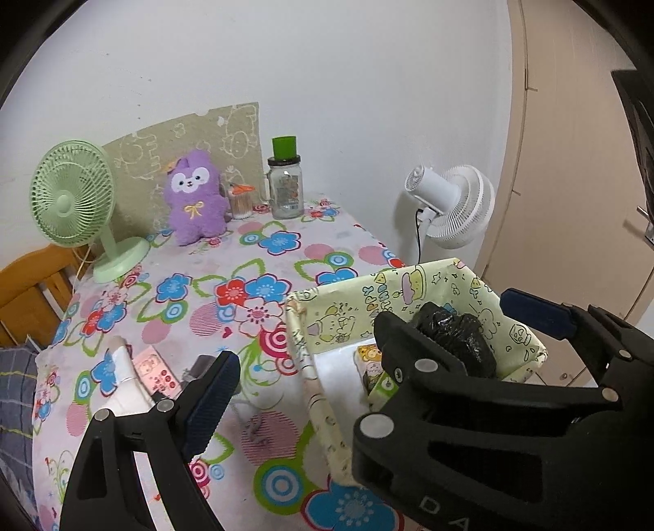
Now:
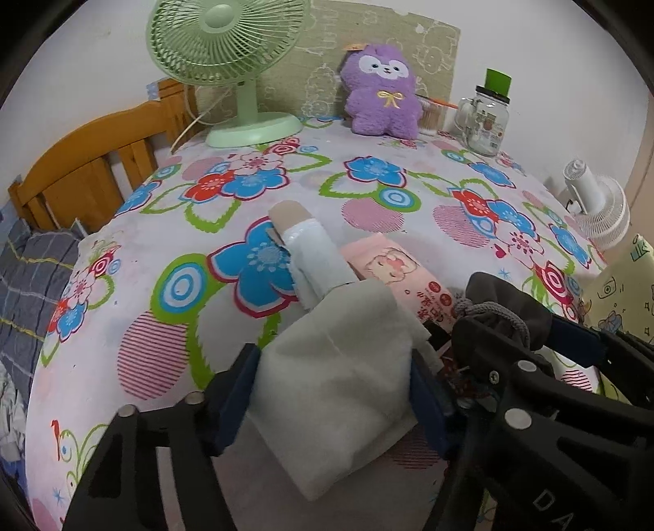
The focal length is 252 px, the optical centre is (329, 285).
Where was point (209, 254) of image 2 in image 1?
[91, 370]
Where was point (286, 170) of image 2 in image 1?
[127, 303]
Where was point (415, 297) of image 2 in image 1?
[153, 380]
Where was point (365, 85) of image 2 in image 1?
[175, 204]
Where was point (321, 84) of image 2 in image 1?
[159, 202]
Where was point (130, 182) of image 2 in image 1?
[58, 305]
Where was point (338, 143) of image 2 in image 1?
[162, 264]
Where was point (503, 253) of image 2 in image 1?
[229, 333]
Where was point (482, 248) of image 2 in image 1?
[213, 334]
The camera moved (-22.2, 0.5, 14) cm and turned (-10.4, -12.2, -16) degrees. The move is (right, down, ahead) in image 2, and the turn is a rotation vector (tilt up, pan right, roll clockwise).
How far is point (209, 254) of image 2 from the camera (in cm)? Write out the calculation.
Match in image 1: (91, 370)
Lens distortion: too large to triangulate
Depth ≈ 17.1 cm
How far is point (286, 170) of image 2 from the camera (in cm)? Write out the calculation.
Match in image 1: (127, 303)
Lens distortion: too large to triangulate
Depth ≈ 26.0 cm
